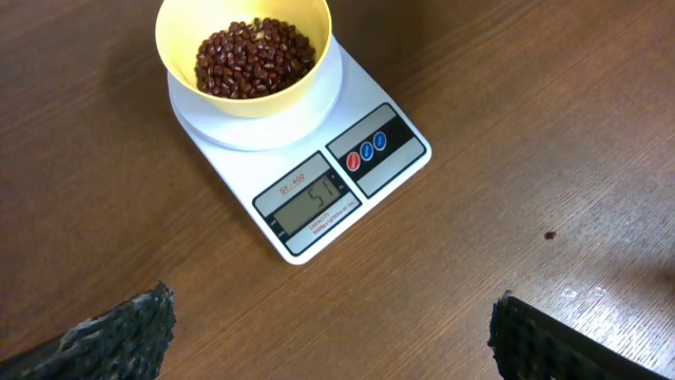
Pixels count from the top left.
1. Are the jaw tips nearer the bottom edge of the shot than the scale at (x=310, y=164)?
Yep
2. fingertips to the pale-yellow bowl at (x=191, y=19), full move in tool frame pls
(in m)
0.110m to the left, 0.075m up and 0.215m forward
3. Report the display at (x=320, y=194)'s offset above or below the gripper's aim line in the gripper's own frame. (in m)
0.050m down
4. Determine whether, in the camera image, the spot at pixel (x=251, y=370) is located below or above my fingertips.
Below
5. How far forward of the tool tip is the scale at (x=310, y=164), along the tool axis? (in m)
0.185m
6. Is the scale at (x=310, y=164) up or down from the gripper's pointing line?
Down
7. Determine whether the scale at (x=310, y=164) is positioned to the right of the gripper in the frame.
Nope
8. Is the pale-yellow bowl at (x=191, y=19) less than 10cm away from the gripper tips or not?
Nope
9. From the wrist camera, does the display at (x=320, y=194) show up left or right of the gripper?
Left
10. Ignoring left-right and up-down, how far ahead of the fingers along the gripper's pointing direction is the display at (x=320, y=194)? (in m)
0.172m
